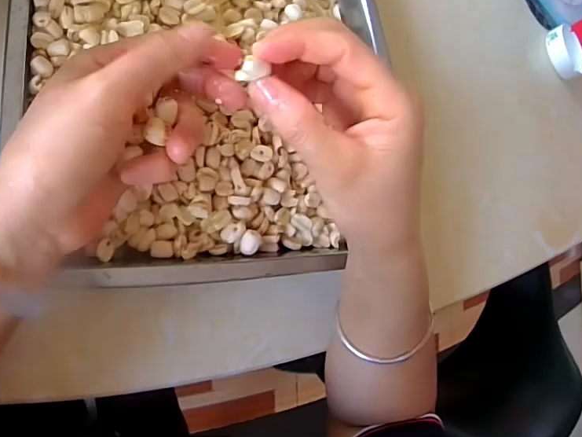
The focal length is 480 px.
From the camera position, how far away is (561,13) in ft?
2.002

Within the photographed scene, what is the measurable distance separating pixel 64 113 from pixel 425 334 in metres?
0.270

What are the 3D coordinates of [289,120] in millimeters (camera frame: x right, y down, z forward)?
(0, -43, 213)

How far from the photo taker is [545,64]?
23.78 inches

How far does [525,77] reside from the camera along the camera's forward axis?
0.564 metres

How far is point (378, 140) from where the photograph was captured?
0.220 m

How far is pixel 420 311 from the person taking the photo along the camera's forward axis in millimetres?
303

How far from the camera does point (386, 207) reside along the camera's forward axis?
0.239 meters

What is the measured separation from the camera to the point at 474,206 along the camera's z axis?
466 millimetres

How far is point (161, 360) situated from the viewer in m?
0.300

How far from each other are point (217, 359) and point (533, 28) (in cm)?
61.3

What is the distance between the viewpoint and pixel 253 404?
1107 mm

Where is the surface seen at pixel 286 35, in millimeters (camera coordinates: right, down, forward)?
(1, -80, 204)

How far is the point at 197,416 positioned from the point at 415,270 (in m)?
0.903

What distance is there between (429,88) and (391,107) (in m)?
0.262

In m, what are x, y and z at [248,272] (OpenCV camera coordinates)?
(-0.025, 0.034, 0.303)
